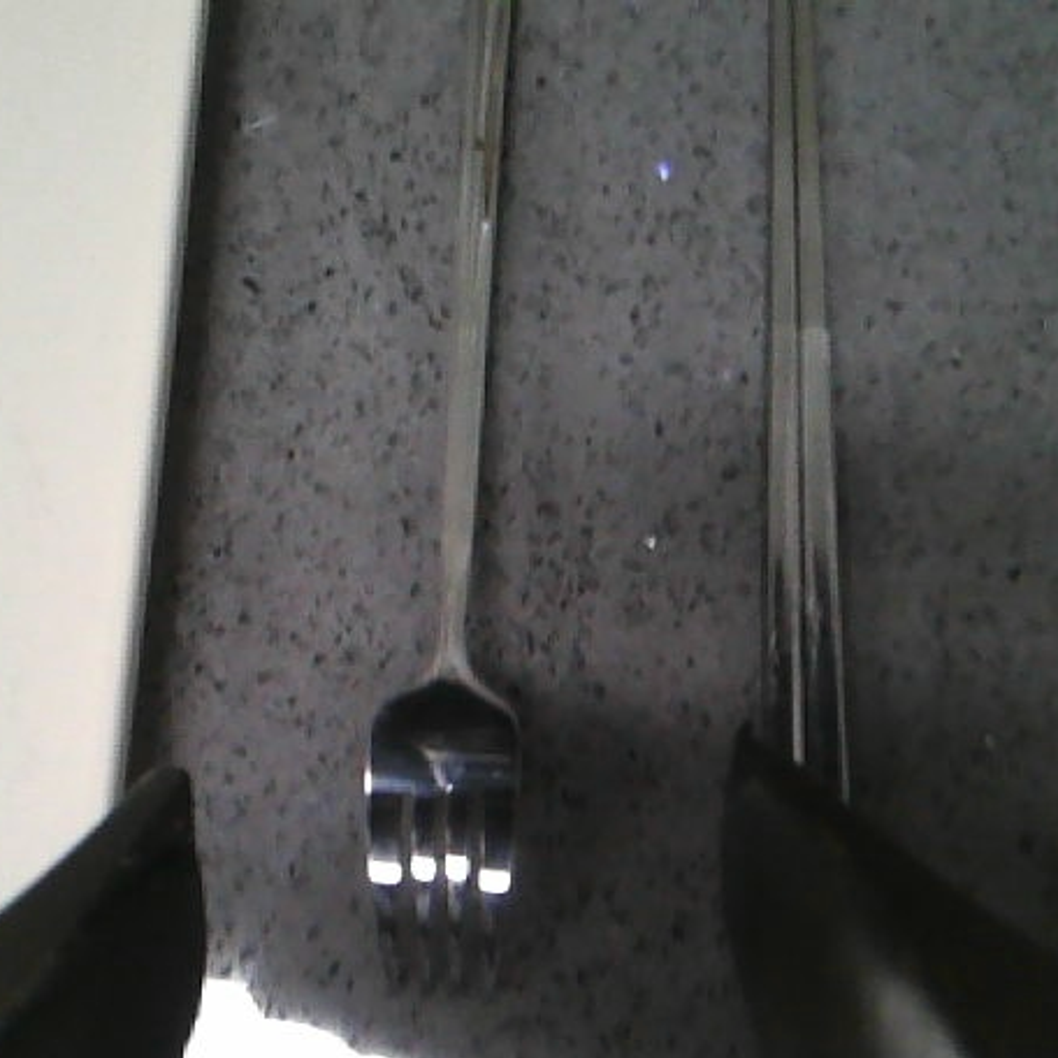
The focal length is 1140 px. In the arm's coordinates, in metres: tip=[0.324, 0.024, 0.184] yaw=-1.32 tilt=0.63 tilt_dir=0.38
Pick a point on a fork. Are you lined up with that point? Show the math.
Fork: pixel (444, 741)
Going straight down, the gripper lands at: (507, 840)
Offset right in the image ≈ -0.009 m
Offset up in the image ≈ 0.015 m
Image right, in the arm's axes = (cos(yaw), sin(yaw)) = (cos(-1.32), sin(-1.32)) = (0.248, -0.969)
Image up, in the arm's axes = (-sin(yaw), cos(yaw)) = (0.969, 0.248)
Move = offset right · image right + offset up · image up = -0.009 · (0.248, -0.969) + 0.015 · (0.969, 0.248) = (0.012, 0.012) m
Goal = tip + move = (0.324, 0.024) + (0.012, 0.012) = (0.336, 0.036) m
Distance to move = √(0.012² + 0.012²) = 0.017 m
Lined up (within 0.02 m)? 0.017 < 0.02, so yes
